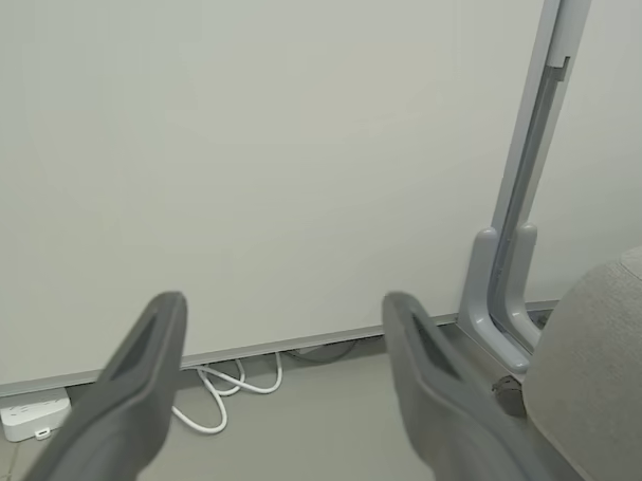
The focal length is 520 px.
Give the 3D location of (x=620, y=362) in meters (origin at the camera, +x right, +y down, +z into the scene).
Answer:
(0.300, 0.122, 0.516)

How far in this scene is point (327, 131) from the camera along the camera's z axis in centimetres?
69.4

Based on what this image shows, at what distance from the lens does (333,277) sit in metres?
0.800

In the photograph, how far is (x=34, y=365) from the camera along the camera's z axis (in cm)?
69.4

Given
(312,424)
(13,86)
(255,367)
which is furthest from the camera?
(255,367)

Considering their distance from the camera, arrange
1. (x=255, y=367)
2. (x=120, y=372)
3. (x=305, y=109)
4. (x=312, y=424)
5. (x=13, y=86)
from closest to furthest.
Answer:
(x=120, y=372) → (x=13, y=86) → (x=305, y=109) → (x=312, y=424) → (x=255, y=367)

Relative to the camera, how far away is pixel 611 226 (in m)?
0.957

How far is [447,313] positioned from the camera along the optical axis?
91.7 centimetres

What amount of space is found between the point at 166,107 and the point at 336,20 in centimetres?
22.9

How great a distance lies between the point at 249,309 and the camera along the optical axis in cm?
77.2

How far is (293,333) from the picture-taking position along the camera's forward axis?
32.27 inches

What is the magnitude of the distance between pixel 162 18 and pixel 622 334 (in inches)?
23.10

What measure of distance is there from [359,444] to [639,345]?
39.9cm

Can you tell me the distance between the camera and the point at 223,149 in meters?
0.657

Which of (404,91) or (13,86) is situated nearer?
(13,86)

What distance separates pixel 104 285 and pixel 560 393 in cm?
58.4

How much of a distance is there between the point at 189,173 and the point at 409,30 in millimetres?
332

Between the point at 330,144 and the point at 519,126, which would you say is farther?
the point at 519,126

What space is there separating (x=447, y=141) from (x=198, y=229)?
37.7 cm

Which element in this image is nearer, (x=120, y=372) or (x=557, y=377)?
(x=120, y=372)

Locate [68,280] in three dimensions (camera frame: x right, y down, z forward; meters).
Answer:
(-0.329, 0.052, 0.659)

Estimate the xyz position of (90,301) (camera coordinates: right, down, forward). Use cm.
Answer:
(-31.0, 8.3, 68.3)

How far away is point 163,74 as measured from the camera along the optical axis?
0.596 m
